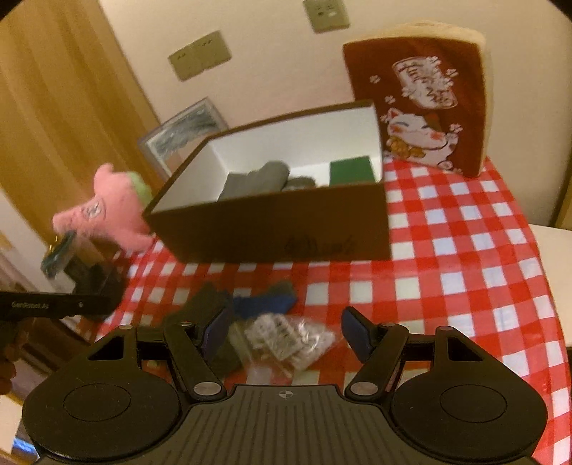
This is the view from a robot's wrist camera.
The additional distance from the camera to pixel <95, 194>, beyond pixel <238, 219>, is 191 millimeters.
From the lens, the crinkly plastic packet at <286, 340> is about 260 millimeters away.
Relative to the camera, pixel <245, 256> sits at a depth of 374 millimeters.
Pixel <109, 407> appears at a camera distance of 42 millimeters.
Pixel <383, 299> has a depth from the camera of 282 millimeters.
